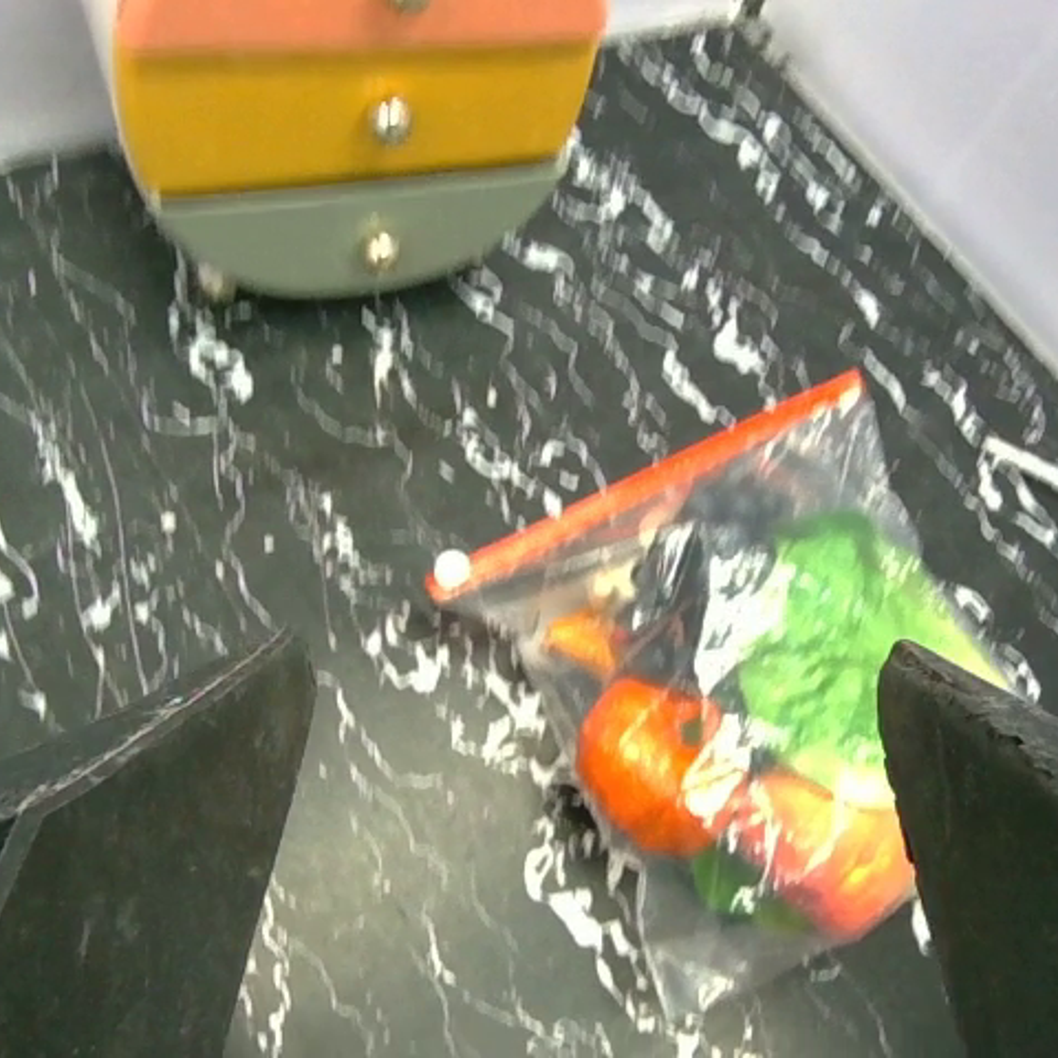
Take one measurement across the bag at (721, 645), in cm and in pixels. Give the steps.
Physical span: about 23.4 cm
Edges: (639, 472), (860, 935)
Span in pixels = sqrt((860 - 639)^2 + (935 - 472)^2) = 513 px
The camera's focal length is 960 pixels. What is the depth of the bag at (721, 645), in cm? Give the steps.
Distance from the camera = focal length * physical span / span in pixels = 960 * 23.4 / 513 = 43.8 cm
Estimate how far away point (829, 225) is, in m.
0.715
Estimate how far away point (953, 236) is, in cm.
74.9
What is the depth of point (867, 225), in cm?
72.7
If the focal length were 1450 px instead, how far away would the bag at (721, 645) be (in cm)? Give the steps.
Distance from the camera = focal length * physical span / span in pixels = 1450 * 23.4 / 513 = 66.1 cm
